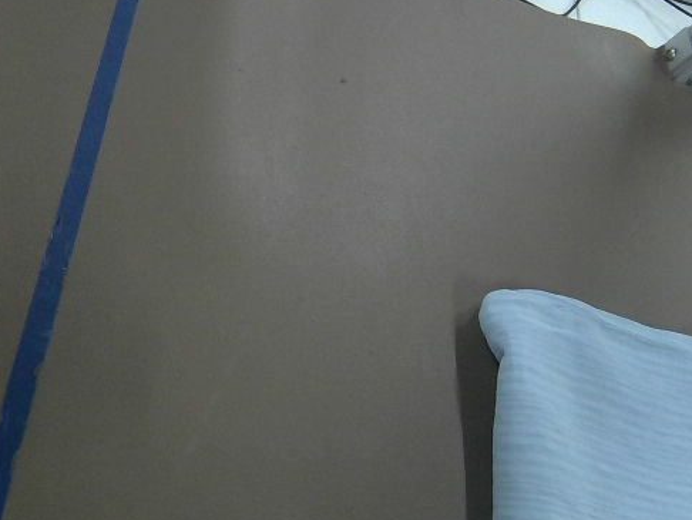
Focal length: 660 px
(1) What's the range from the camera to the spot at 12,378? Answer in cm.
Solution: 24
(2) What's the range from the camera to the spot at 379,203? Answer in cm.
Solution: 34
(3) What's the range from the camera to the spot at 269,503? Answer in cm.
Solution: 26
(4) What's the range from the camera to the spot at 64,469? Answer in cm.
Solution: 24
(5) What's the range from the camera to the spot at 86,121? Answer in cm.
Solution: 29
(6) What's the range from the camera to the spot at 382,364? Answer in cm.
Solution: 31
